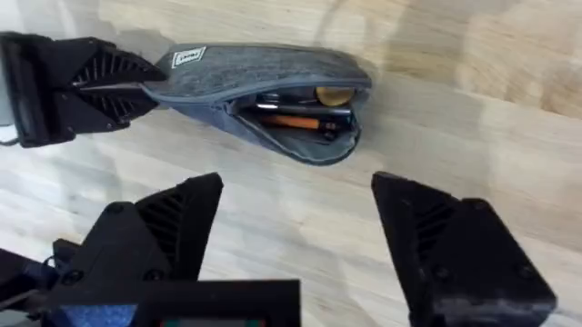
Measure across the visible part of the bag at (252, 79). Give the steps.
Real size ≈ 21.4 cm
Opposite edges: (173, 47), (357, 121)
Size in the image = √((357 - 173)² + (121 - 47)²) = 198 px
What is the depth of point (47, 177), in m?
0.500
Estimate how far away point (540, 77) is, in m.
0.314
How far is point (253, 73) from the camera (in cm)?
28.5
